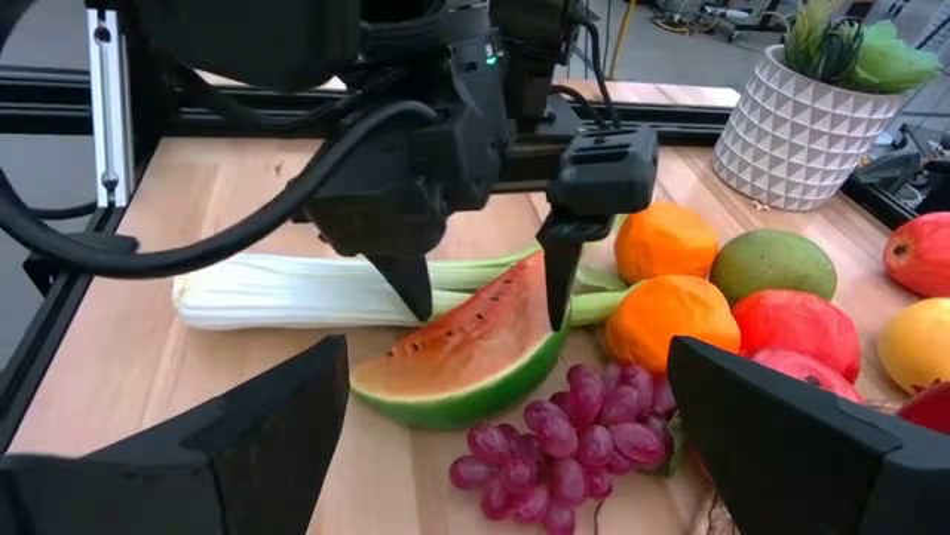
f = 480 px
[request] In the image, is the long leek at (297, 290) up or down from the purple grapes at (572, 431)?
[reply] Up.
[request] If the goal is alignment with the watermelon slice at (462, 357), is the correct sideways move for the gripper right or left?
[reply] Left.
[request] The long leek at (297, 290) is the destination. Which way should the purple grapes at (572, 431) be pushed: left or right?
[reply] Left.
